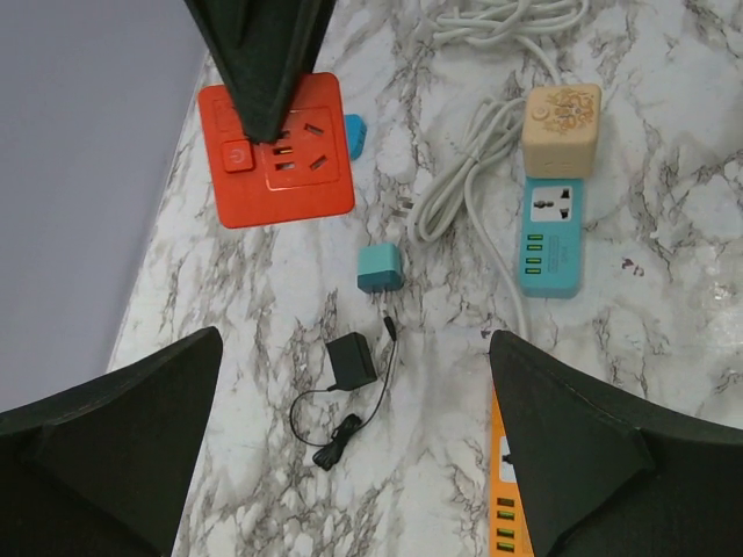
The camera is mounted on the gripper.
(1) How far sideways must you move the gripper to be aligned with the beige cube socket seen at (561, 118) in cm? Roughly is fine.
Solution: 15 centimeters to the right
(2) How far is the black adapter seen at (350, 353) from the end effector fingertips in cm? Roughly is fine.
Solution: 30 centimeters
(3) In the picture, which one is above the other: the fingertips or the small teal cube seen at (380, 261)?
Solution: The small teal cube seen at (380, 261)
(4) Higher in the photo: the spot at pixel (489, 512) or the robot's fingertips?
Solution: The robot's fingertips
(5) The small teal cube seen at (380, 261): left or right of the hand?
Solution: Right
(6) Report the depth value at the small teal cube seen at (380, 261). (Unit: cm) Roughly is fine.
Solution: 46 centimeters
